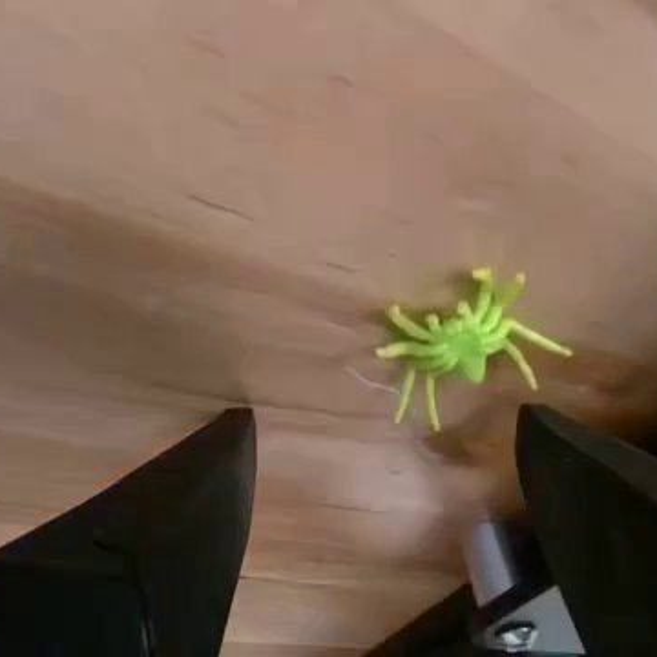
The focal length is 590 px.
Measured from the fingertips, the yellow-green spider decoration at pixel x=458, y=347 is 2 cm away.
